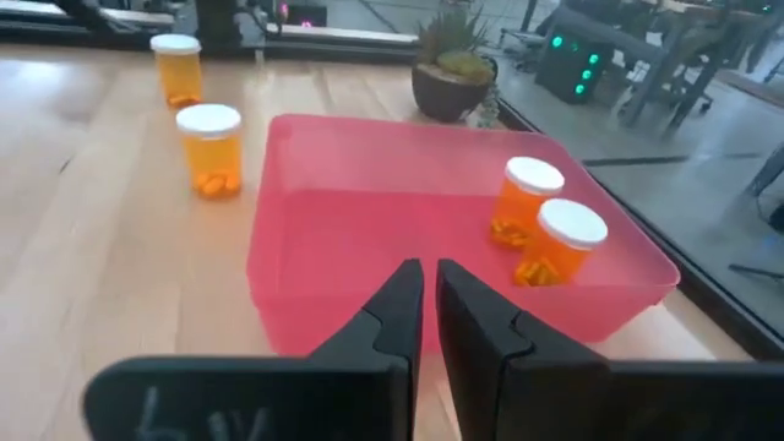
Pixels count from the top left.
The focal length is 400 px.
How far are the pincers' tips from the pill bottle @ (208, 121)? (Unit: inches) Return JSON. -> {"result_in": 9.8}
